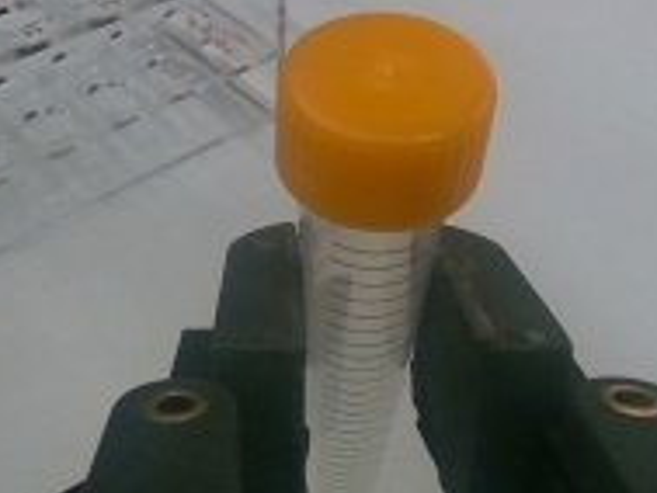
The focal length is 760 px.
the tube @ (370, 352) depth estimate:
3in
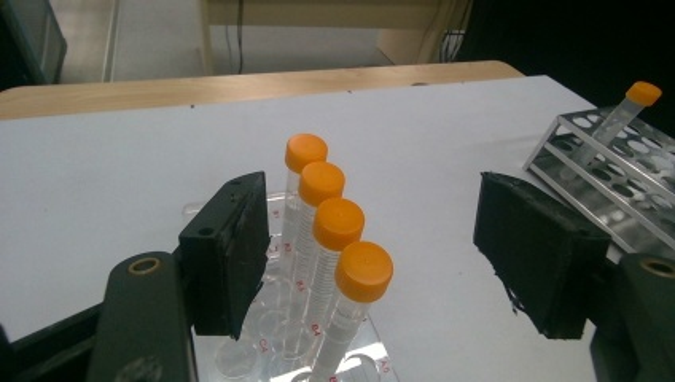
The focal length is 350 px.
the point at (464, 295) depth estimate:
10in
